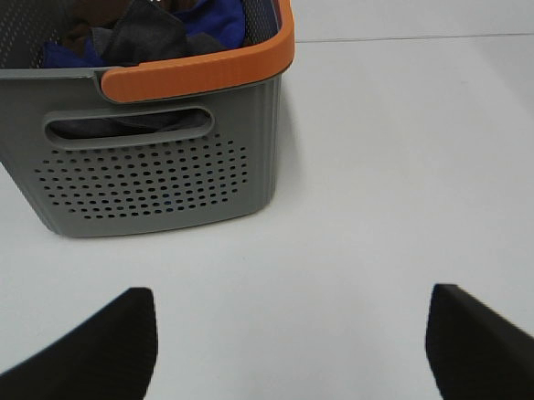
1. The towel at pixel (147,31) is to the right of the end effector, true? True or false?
False.
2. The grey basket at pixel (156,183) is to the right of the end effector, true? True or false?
False.
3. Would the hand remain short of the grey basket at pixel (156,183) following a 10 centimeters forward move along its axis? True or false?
True.
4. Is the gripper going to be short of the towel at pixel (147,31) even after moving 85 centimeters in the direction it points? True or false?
False.
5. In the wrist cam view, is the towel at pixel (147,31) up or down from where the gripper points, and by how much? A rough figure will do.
On the wrist cam picture, the towel at pixel (147,31) is away from where the fingers aim, vertically, by 7 centimeters up.
